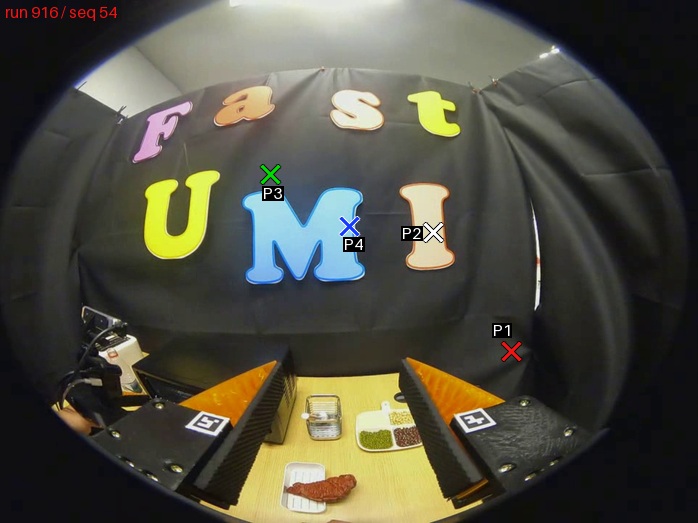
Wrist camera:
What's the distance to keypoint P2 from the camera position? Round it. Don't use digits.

Sixty-eight centimetres

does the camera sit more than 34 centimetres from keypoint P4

Yes

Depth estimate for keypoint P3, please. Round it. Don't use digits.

Sixty-three centimetres

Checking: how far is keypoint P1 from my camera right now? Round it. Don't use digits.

Sixty-one centimetres

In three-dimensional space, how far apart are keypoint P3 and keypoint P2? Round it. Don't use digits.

Fifty-four centimetres

